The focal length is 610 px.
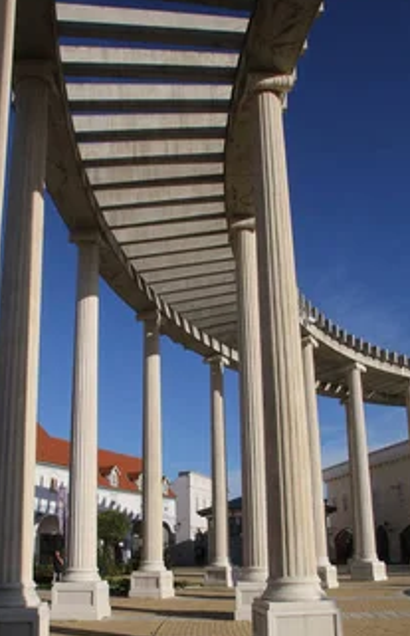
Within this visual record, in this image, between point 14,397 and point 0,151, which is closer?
point 0,151

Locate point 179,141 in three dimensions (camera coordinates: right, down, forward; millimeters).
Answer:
(-782, -5021, 18706)

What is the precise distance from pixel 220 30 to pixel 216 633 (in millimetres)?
14141

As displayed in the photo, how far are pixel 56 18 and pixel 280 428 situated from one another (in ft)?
32.9

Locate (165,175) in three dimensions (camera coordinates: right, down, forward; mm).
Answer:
(-1241, -4249, 19458)

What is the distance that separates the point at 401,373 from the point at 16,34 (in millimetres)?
34158

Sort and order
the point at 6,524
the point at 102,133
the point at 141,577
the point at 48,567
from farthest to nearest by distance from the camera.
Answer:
1. the point at 48,567
2. the point at 141,577
3. the point at 102,133
4. the point at 6,524

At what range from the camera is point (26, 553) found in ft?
35.4

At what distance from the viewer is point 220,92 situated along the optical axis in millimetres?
16991

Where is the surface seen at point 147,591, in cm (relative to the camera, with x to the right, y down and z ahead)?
(-229, 1091, 2296)

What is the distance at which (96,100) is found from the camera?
16.5 m

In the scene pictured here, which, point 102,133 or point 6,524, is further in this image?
point 102,133

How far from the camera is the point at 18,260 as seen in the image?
40.3 feet

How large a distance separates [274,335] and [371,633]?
779cm

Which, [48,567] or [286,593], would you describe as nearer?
[286,593]

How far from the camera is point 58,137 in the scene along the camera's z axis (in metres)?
16.6

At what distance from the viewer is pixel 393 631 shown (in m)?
14.3

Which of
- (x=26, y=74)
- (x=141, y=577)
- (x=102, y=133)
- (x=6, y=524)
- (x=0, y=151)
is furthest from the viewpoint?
(x=141, y=577)

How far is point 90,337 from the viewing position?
19.3 m

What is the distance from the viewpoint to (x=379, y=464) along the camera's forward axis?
212ft

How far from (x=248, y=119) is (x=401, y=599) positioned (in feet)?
59.4

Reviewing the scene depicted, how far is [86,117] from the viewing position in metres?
17.4

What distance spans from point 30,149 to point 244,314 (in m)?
7.24
